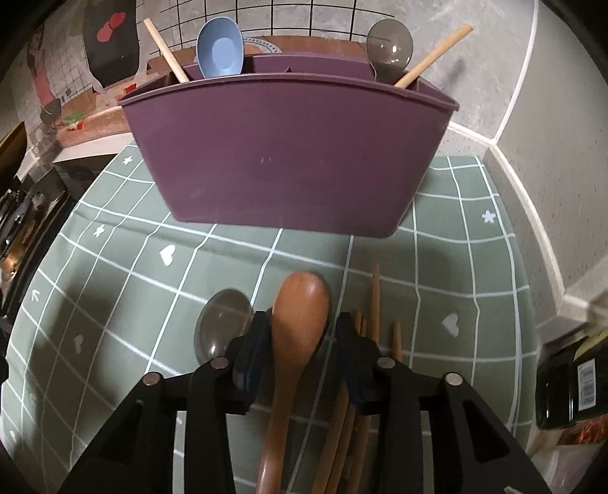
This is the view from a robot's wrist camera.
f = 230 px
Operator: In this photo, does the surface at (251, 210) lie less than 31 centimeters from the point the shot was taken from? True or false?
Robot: true
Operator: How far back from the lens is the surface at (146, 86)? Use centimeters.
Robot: ~9.3 centimeters
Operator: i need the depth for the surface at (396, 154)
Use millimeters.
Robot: ~101 millimeters
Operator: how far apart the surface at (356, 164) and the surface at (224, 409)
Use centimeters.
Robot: ~12.1 centimeters
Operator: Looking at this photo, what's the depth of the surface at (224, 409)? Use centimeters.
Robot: ~6.2 centimeters
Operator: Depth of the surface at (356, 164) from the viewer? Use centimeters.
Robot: ~11.0 centimeters
